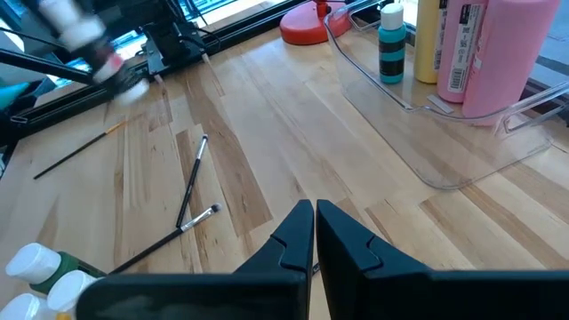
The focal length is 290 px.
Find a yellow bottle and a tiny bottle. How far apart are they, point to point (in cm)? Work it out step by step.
Yellow bottle: at (428, 53), depth ≈ 36.4 cm
Tiny bottle: at (392, 28), depth ≈ 35.6 cm
Offset across the image ≈ 5.7 cm
Depth offset = 36.4 - 35.6 = 0.8 cm
Total distance = sqrt(offset across the image^2 + depth offset^2) = sqrt(5.7^2 + 0.8^2) = 5.8 cm
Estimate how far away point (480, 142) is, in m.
0.31
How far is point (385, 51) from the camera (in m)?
0.38
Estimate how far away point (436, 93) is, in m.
0.38
